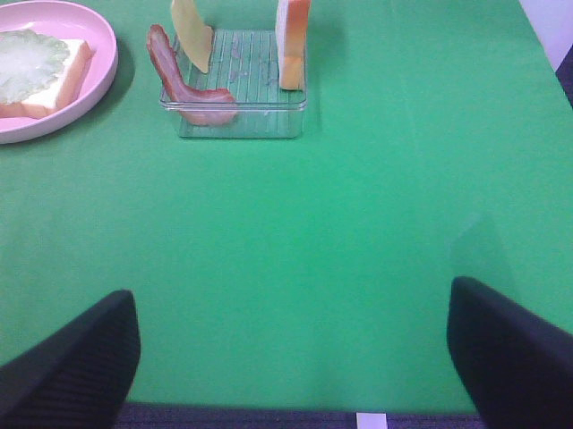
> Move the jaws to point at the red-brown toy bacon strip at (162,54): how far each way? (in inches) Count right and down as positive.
(-4.1, -2.0)
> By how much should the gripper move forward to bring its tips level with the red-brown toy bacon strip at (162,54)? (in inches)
12.7
